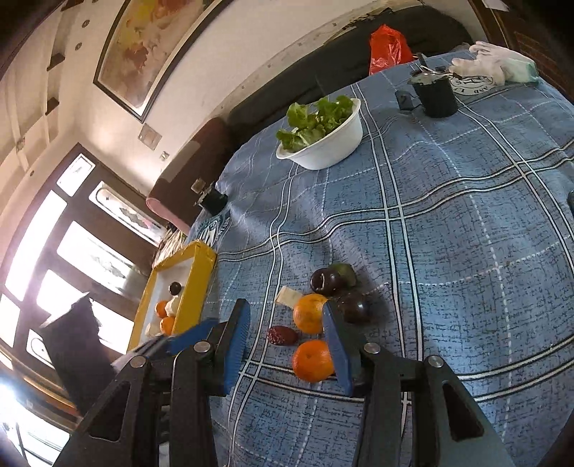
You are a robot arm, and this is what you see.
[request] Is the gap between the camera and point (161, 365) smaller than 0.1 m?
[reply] Yes.
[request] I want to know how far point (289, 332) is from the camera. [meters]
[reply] 0.191 m.
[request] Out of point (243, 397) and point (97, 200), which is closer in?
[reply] Point (243, 397).
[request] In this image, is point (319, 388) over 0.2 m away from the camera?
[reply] No.
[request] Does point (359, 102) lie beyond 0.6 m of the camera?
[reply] No.
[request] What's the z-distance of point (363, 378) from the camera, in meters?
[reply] 0.063 m.
